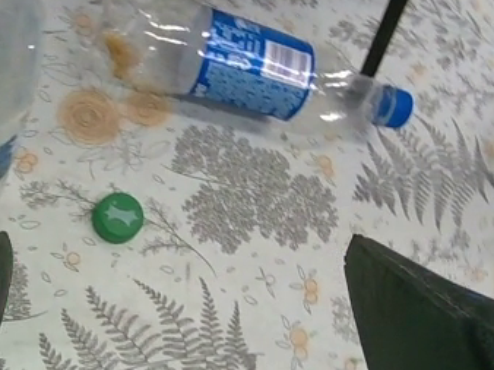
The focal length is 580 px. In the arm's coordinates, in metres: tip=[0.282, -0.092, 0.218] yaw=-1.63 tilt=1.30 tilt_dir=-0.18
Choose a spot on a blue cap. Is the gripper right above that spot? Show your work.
Blue cap: pixel (395, 104)
Spot straight below the gripper: (41, 339)
Error right in the picture ≈ 0.224 m
Error up in the picture ≈ 0.169 m
Picture right, in the arm's axes = (cos(yaw), sin(yaw)) = (cos(-1.63), sin(-1.63)) = (-0.059, -0.998)
Picture up, in the arm's axes = (-sin(yaw), cos(yaw)) = (0.998, -0.059)
Move = error right × picture right + error up × picture up = 0.224 × (-0.059, -0.998) + 0.169 × (0.998, -0.059) = (0.155, -0.234) m
New position = tip + move = (0.282, -0.092) + (0.155, -0.234) = (0.437, -0.326) m
Length of the move = √(0.155² + (-0.234)²) = 0.281 m
Lined up (within 0.02 m)? 0.281 ≥ 0.02, so no
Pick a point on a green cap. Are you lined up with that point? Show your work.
Green cap: pixel (116, 214)
Spot straight below the gripper: (41, 339)
Error right in the picture ≈ 0.034 m
Error up in the picture ≈ 0.072 m
Picture right, in the arm's axes = (cos(yaw), sin(yaw)) = (cos(-1.63), sin(-1.63)) = (-0.059, -0.998)
Picture up, in the arm's axes = (-sin(yaw), cos(yaw)) = (0.998, -0.059)
Move = error right × picture right + error up × picture up = 0.034 × (-0.059, -0.998) + 0.072 × (0.998, -0.059) = (0.070, -0.038) m
New position = tip + move = (0.282, -0.092) + (0.070, -0.038) = (0.352, -0.130) m
Length of the move = √(0.070² + (-0.038)²) = 0.080 m
Lined up (within 0.02 m)? 0.080 ≥ 0.02, so no
